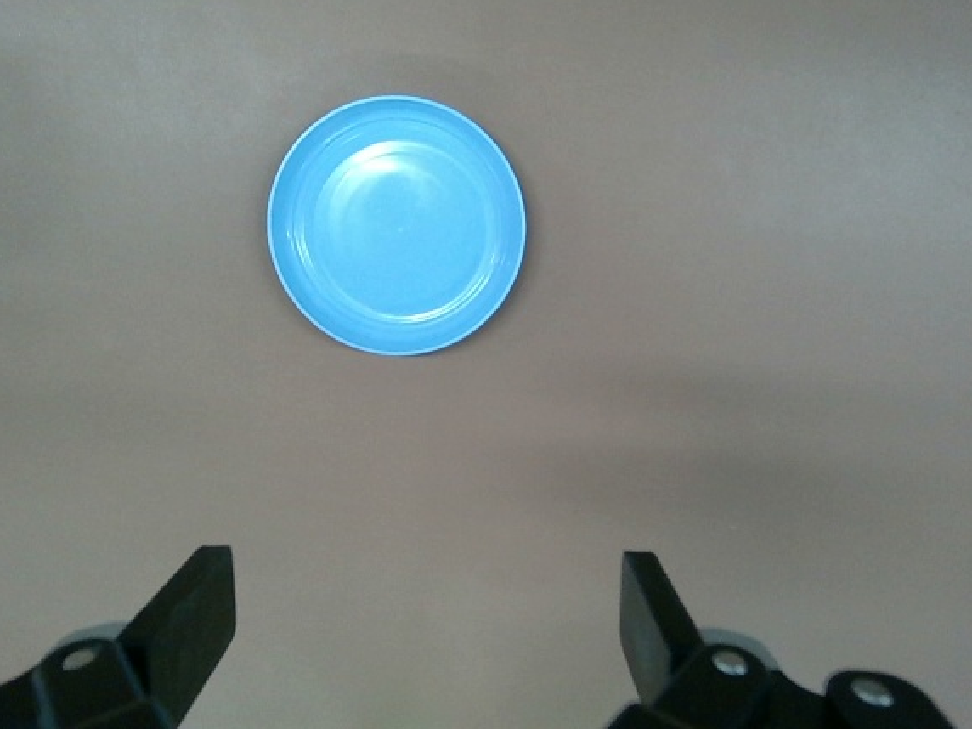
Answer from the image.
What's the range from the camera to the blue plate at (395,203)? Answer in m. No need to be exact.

0.52 m.

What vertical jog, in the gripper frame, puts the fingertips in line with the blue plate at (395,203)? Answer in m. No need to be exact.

Up by 0.11 m.

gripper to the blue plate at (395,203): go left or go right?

Left.

